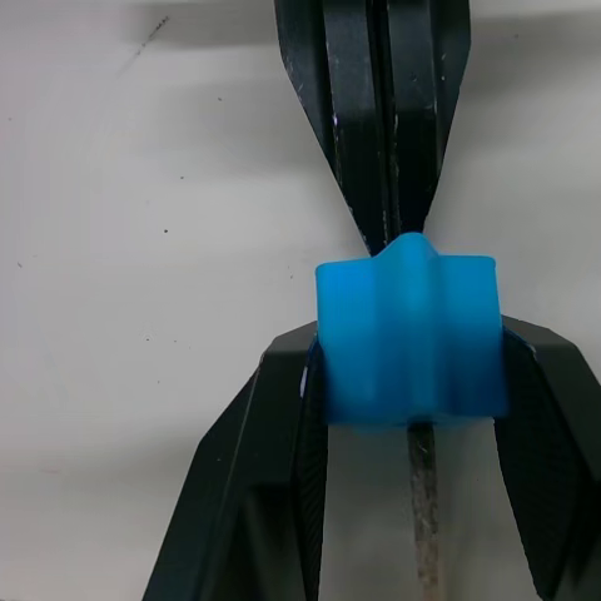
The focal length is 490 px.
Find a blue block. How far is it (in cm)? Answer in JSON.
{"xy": [411, 336], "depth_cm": 7.5}
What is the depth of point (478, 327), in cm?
8.1
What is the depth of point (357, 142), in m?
0.09
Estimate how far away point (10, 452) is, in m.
0.10
